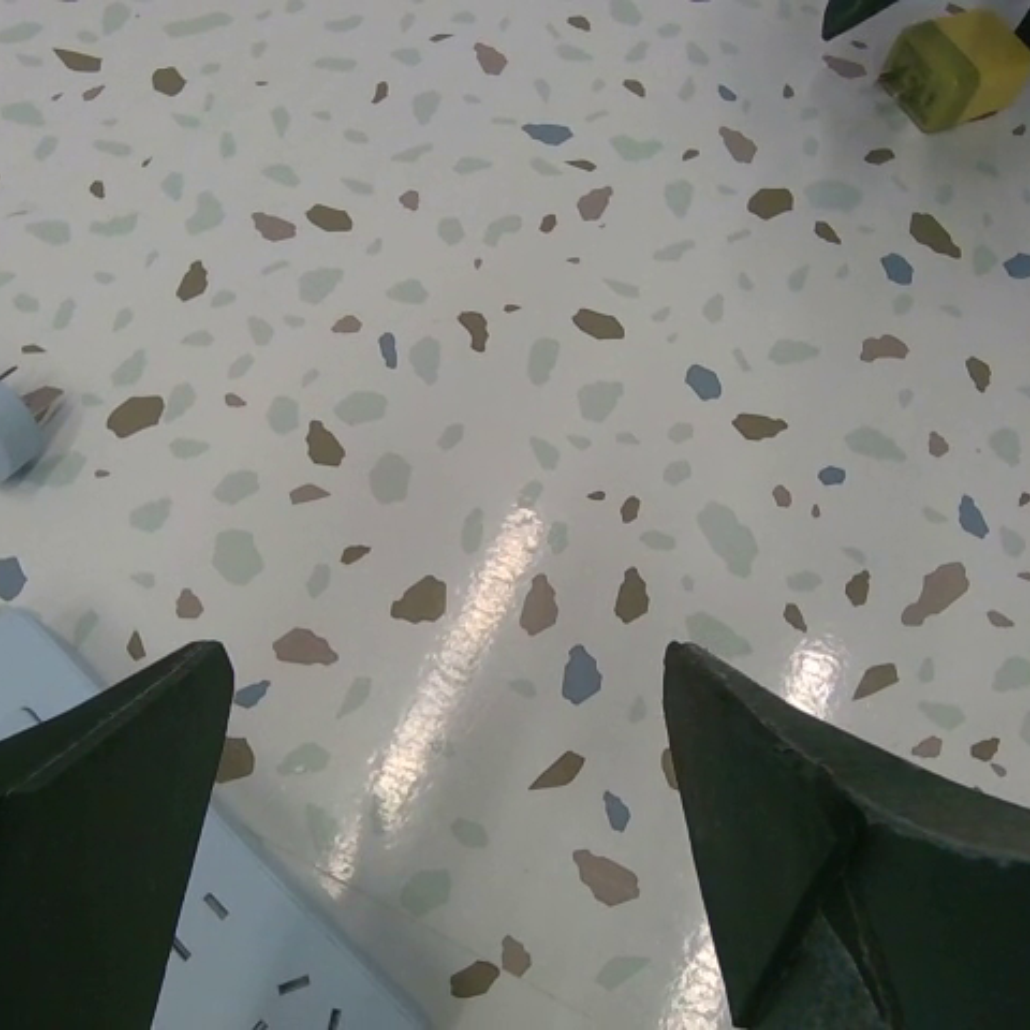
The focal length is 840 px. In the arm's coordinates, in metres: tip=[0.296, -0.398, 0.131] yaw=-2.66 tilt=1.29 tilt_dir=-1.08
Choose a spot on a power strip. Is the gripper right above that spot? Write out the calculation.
Power strip: pixel (258, 960)
Going straight down, the gripper lands at: (471, 768)
Offset right in the picture ≈ -0.051 m
Offset up in the picture ≈ -0.051 m
Picture right, in the arm's axes = (cos(yaw), sin(yaw)) = (cos(-2.66), sin(-2.66)) = (-0.886, -0.463)
Picture up, in the arm's axes = (-sin(yaw), cos(yaw)) = (0.463, -0.886)
Move = offset right × picture right + offset up × picture up = -0.051 × (-0.886, -0.463) + (-0.051) × (0.463, -0.886) = (0.022, 0.069) m
Target = tip + move = (0.296, -0.398) + (0.022, 0.069) = (0.318, -0.329) m
Length of the move = √(0.022² + 0.069²) = 0.072 m
Lined up (within 0.02 m)? 0.072 ≥ 0.02, so no
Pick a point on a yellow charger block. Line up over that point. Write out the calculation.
Yellow charger block: pixel (955, 69)
Going straight down, the gripper lands at: (471, 768)
Offset right in the picture ≈ 0.201 m
Offset up in the picture ≈ 0.274 m
Picture right, in the arm's axes = (cos(yaw), sin(yaw)) = (cos(-2.66), sin(-2.66)) = (-0.886, -0.463)
Picture up, in the arm's axes = (-sin(yaw), cos(yaw)) = (0.463, -0.886)
Move = offset right × picture right + offset up × picture up = 0.201 × (-0.886, -0.463) + 0.274 × (0.463, -0.886) = (-0.051, -0.336) m
Target = tip + move = (0.296, -0.398) + (-0.051, -0.336) = (0.245, -0.734) m
Length of the move = √((-0.051)² + (-0.336)²) = 0.340 m
Lined up before moving (within 0.02 m)? 0.340 ≥ 0.02, so no
